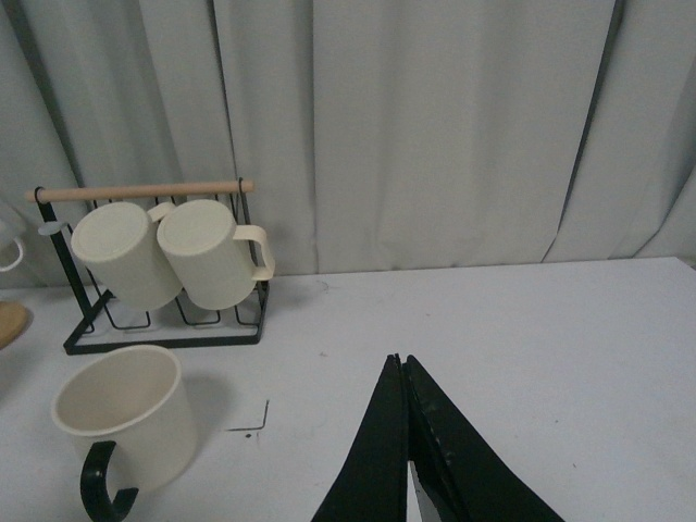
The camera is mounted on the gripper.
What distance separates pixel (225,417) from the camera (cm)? 41.5 cm
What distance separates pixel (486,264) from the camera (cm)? 63.1 cm
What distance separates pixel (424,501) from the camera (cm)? 7.8 cm
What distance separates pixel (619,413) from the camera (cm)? 40.6 cm
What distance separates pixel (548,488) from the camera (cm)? 34.5 cm
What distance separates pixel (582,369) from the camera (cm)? 45.7 cm
